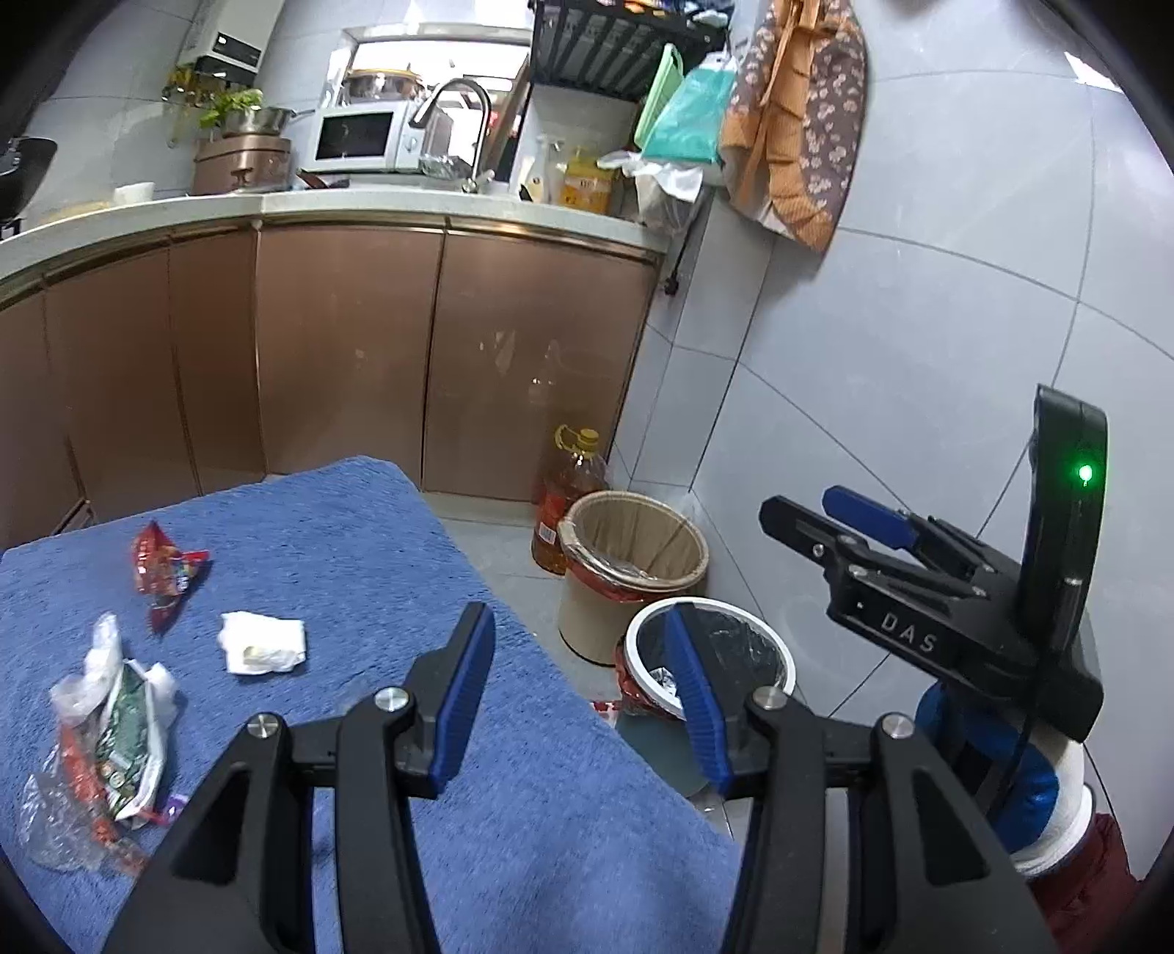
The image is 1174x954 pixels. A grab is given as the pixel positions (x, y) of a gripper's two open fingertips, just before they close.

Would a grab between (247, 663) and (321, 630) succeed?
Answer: No

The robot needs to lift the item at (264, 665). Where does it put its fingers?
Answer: [[253, 690], [268, 608]]

